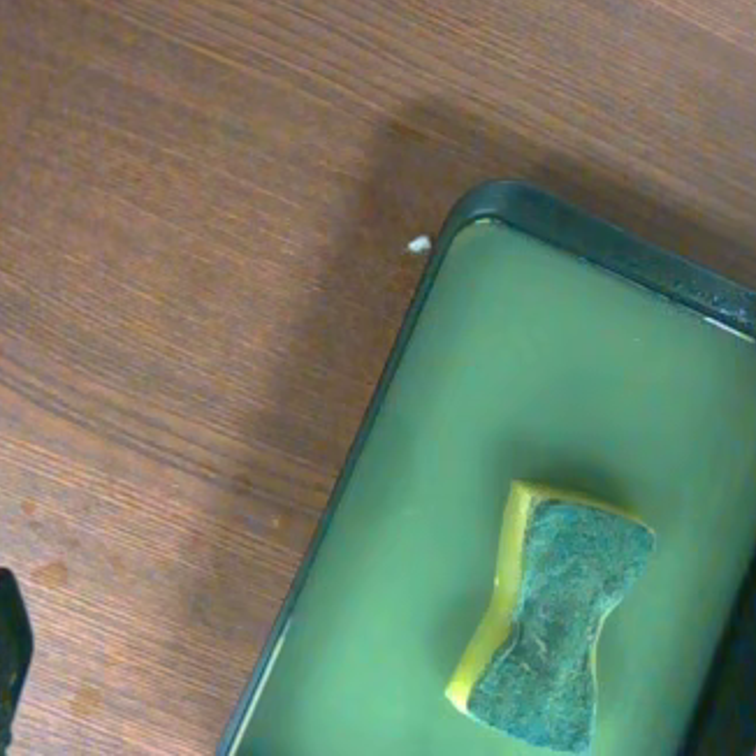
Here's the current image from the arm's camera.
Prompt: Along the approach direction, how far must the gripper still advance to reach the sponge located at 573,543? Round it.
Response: 0.16 metres

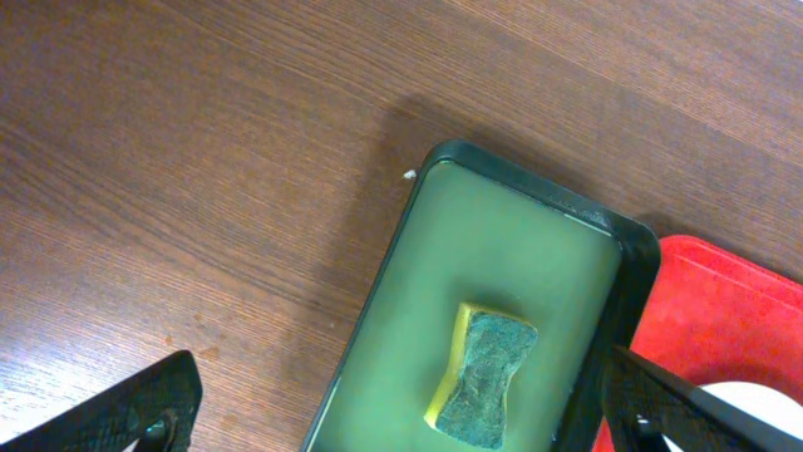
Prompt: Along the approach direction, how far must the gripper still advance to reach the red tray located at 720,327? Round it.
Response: 0.20 metres

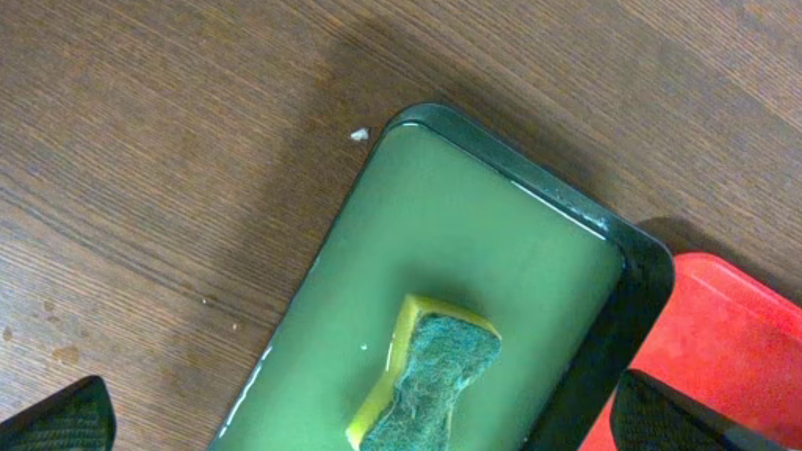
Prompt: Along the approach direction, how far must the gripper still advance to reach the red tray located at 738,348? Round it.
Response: 0.20 metres

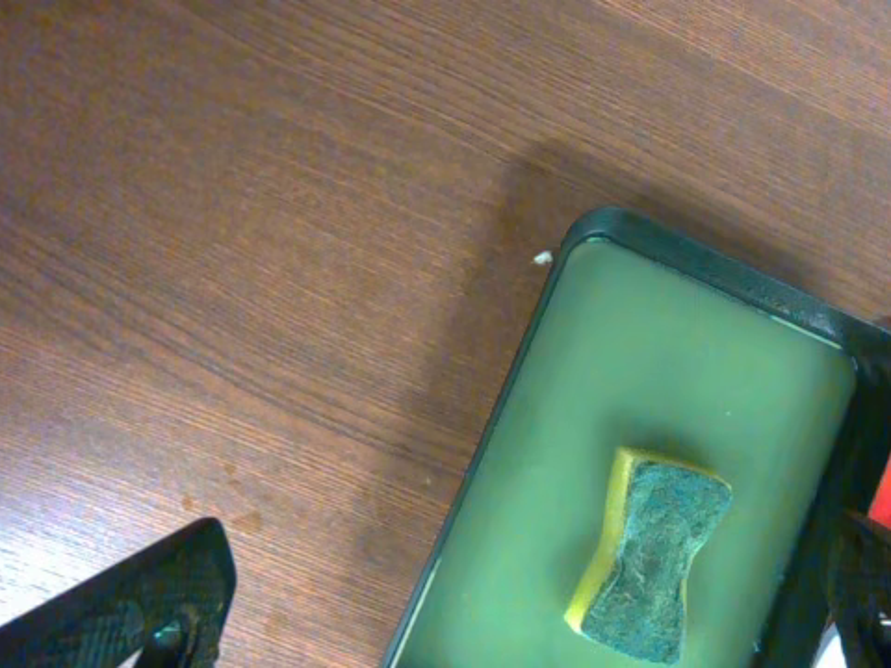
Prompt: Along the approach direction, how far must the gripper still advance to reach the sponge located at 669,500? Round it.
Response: 0.16 metres

